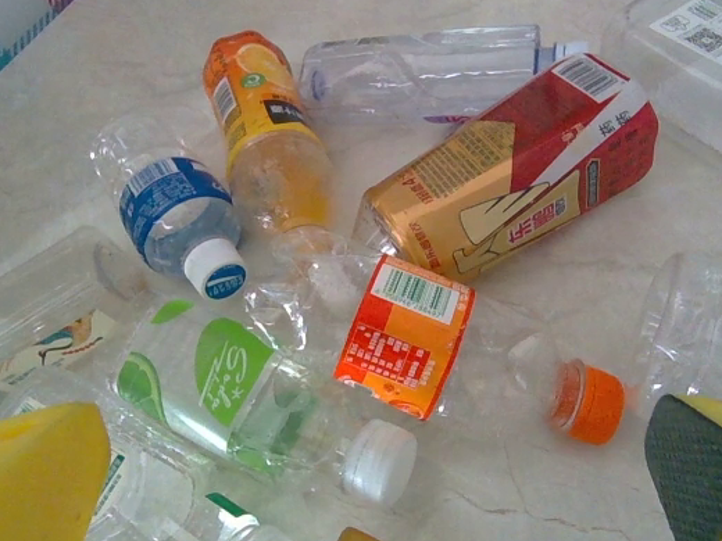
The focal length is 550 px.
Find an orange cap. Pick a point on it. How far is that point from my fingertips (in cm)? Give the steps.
Where the fingertips would meet: pixel (377, 428), depth ≈ 9.3 cm
Orange cap: pixel (596, 404), depth ≈ 21.4 cm
Ahead = object depth - fingertip depth = 21.4 - 9.3 = 12.1 cm
Right of the fingertips ≈ 8.9 cm
Down from the fingertips ≈ 3.7 cm
Total distance = sqrt(ahead^2 + right^2 + down^2) = sqrt(12.1^2 + 8.9^2 + 3.7^2) = 15.5 cm
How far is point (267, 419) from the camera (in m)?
0.224
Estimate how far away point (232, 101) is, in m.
0.352
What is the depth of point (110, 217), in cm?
41.4
